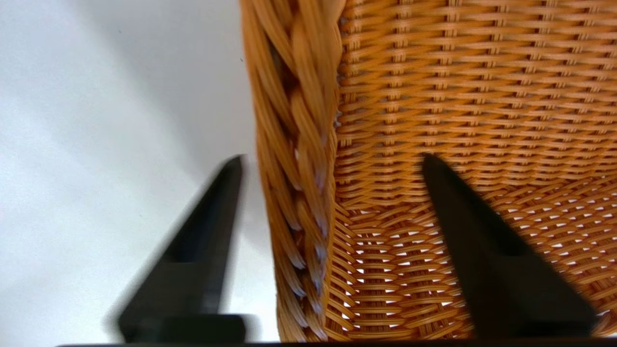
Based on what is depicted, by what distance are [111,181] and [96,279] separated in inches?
2.79

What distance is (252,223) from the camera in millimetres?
191

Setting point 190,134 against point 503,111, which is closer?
point 190,134

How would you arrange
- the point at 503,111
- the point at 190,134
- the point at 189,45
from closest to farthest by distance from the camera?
the point at 189,45 < the point at 190,134 < the point at 503,111

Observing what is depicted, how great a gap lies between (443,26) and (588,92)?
107 mm

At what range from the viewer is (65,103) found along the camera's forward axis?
0.437 feet

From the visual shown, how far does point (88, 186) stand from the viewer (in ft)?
0.507

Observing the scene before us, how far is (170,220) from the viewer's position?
0.175 meters

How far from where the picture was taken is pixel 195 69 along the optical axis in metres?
0.139

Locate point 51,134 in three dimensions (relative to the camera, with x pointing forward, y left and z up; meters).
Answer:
(0.138, 0.118, 0.019)

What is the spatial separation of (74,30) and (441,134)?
0.178m

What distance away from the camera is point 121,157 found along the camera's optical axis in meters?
0.151

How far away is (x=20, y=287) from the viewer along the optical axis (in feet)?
0.573

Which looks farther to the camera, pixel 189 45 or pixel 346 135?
pixel 346 135

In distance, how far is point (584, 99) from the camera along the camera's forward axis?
0.595ft

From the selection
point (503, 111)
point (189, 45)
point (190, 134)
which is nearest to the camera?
point (189, 45)

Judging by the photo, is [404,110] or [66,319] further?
[66,319]

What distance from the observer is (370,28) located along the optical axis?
14.1cm

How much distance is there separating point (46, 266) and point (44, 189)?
5.2 cm

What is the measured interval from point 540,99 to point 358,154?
0.109 m

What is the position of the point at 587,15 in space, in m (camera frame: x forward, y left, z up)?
(0.156, -0.138, 0.082)

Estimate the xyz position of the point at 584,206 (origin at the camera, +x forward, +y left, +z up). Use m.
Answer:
(0.204, -0.180, -0.019)
